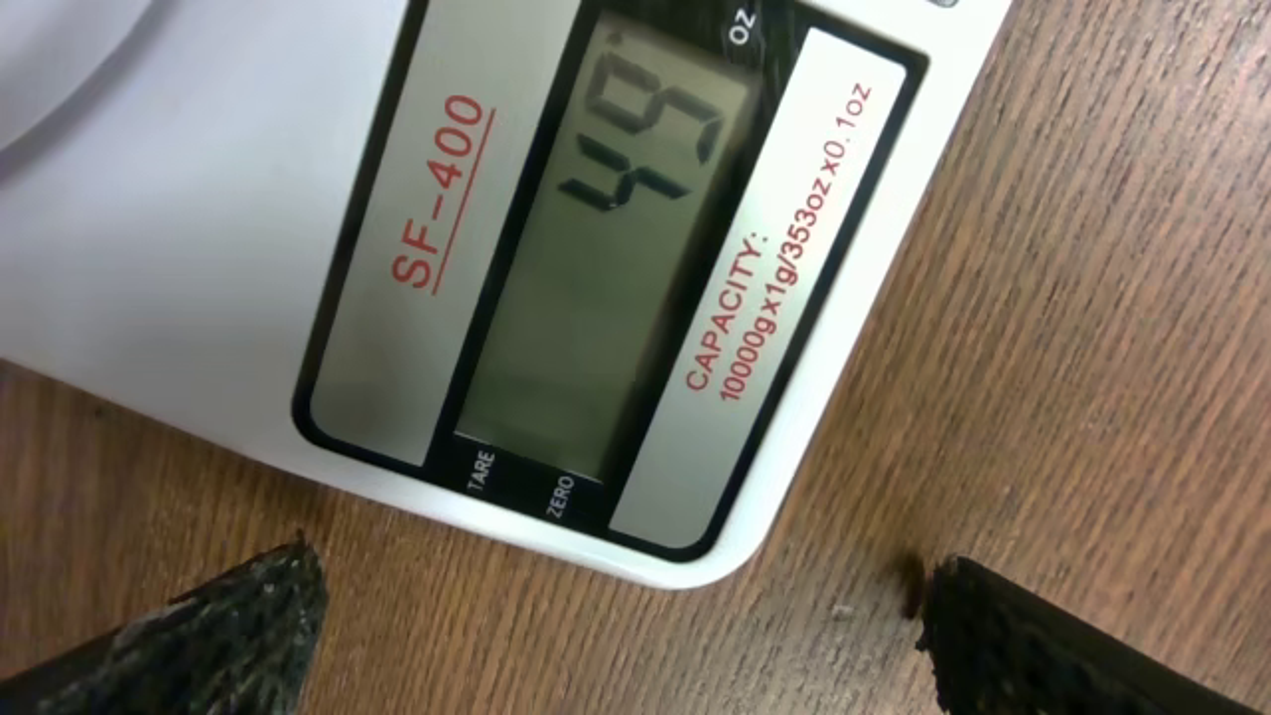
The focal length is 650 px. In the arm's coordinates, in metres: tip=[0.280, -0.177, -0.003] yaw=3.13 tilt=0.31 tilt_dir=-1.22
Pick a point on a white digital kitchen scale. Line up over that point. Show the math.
White digital kitchen scale: at (457, 245)
Where the gripper would land: (635, 564)
Gap right in the picture ≈ -0.019 m
Gap up in the picture ≈ 0.050 m
Picture right, in the arm's axes = (cos(yaw), sin(yaw)) = (cos(3.13), sin(3.13)) = (-1.000, 0.012)
Picture up, in the arm's axes = (-sin(yaw), cos(yaw)) = (-0.012, -1.000)
Move = gap right × picture right + gap up × picture up = -0.019 × (-1.000, 0.012) + 0.050 × (-0.012, -1.000) = (0.018, -0.050) m
Goal = tip + move = (0.280, -0.177) + (0.018, -0.050) = (0.298, -0.227) m
Distance to move = √(0.018² + (-0.050)²) = 0.053 m
Lined up already (within 0.02 m)? 0.053 ≥ 0.02, so no
